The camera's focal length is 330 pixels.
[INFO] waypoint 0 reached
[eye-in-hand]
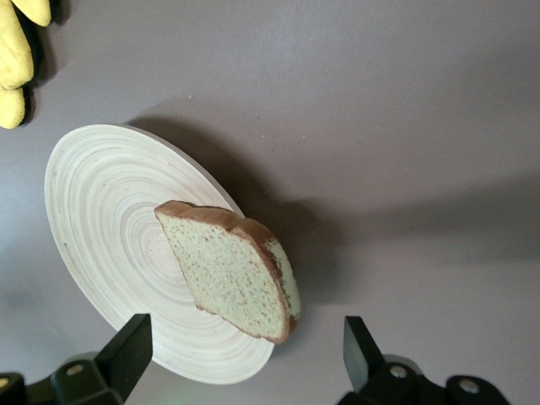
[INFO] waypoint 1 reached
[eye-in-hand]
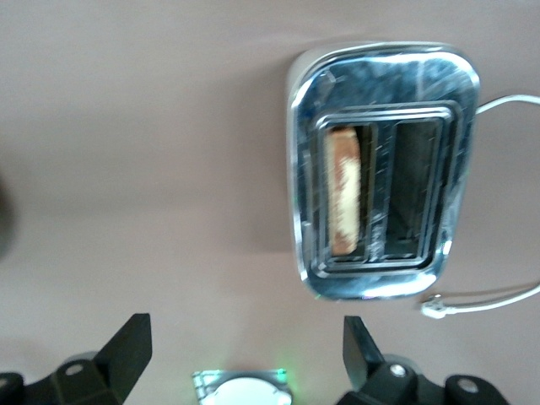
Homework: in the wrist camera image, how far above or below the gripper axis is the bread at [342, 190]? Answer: up 6.0 cm
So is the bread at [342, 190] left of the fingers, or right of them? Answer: right
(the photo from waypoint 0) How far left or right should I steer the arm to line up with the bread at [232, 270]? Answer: left 1.9 cm
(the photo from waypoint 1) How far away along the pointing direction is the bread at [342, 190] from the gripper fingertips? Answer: 9.5 cm
